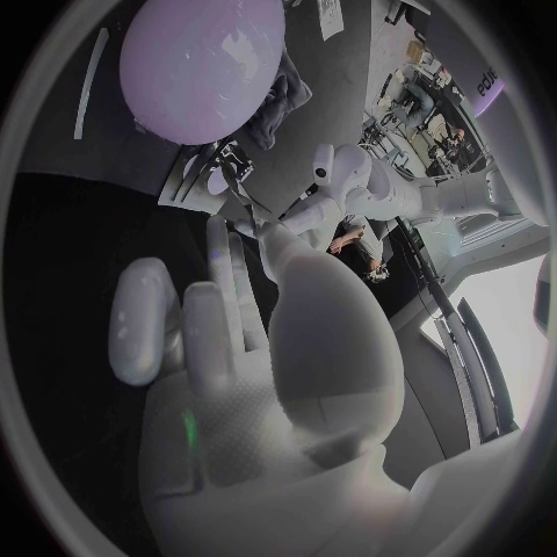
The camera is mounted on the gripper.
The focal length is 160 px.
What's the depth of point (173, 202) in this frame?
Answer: It's 29.7 centimetres away.
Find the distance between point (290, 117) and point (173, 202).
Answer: Around 33.2 centimetres.
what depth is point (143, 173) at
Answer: I'd say 20.8 centimetres.
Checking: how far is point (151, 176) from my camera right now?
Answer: I'd say 22.6 centimetres.
